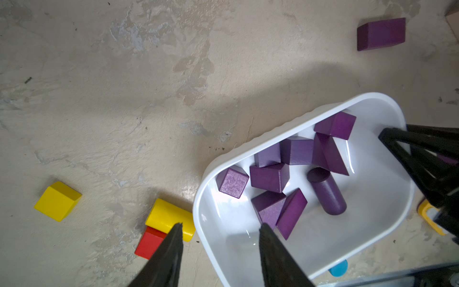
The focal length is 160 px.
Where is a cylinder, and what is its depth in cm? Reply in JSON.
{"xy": [326, 191], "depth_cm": 21.1}
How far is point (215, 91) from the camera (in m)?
0.20
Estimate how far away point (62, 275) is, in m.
0.21
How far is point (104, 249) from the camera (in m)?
0.21
